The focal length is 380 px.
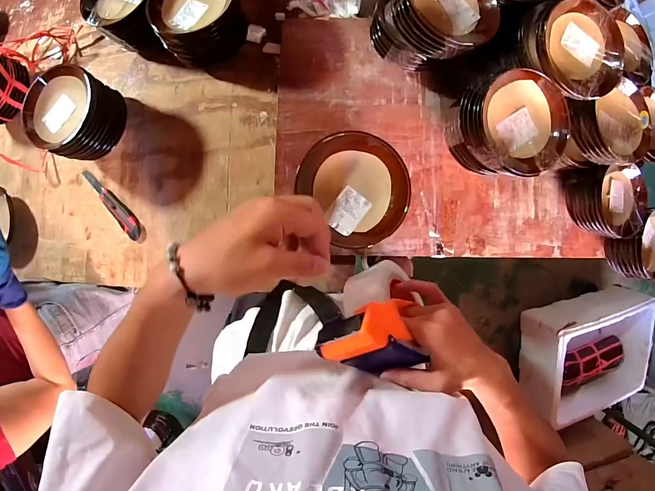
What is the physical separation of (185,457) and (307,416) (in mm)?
119

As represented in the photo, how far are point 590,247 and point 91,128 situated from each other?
3.748 feet

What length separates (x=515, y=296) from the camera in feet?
5.099

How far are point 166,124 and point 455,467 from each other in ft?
2.642

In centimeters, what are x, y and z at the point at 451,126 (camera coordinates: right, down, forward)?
(23.4, -22.5, 66.5)

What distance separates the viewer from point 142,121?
0.747 meters

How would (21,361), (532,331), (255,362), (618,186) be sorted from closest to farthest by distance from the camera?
(255,362), (21,361), (618,186), (532,331)

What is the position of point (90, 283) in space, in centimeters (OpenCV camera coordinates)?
(-54.4, 8.9, 74.6)

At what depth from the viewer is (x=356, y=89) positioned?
72.3 cm

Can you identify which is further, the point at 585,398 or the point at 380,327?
the point at 585,398

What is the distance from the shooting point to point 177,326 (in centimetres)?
31.9

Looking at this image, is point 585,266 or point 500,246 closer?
point 500,246

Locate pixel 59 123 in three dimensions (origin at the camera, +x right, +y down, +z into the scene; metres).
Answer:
(-0.508, -0.229, 0.557)

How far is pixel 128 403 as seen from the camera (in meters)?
0.336

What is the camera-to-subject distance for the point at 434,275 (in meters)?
1.638

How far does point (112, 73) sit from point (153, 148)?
0.820 ft

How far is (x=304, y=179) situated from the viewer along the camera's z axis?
1.693 ft

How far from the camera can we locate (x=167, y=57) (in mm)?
733

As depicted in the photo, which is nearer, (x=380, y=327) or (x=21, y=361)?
(x=380, y=327)

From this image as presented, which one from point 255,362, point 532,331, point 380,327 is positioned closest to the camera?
point 380,327

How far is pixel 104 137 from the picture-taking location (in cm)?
64.3

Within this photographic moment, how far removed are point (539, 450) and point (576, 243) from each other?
0.598 metres

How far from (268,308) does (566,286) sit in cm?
162.2
